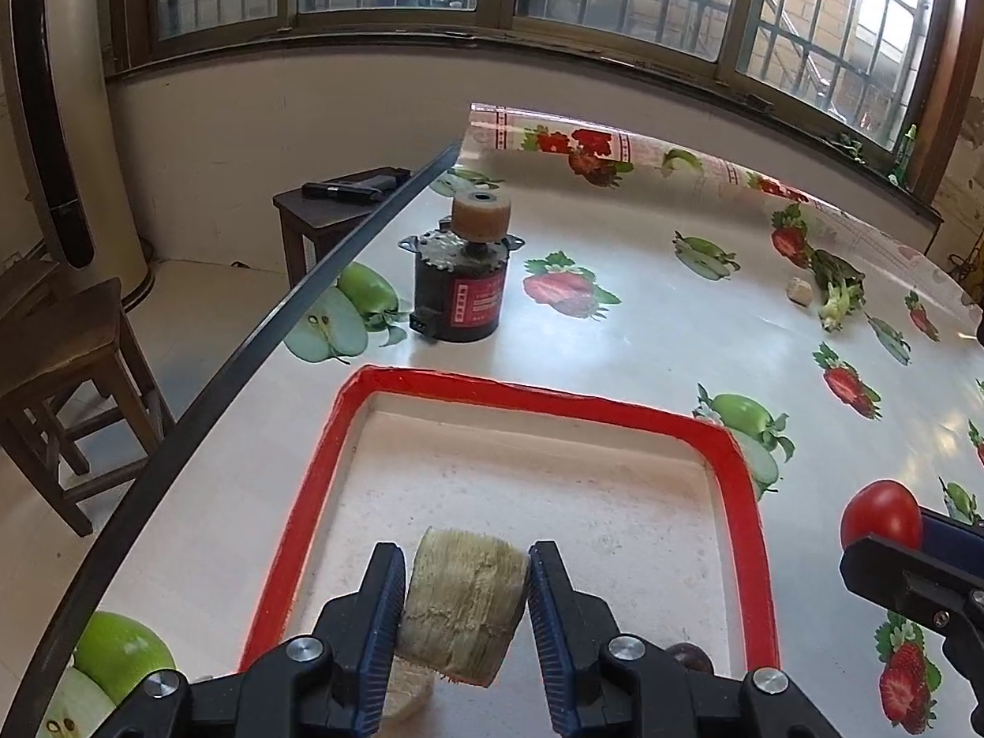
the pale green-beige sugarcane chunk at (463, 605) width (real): 27 mm
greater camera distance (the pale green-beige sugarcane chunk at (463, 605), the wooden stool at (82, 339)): The wooden stool
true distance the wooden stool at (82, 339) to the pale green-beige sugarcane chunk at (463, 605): 962 mm
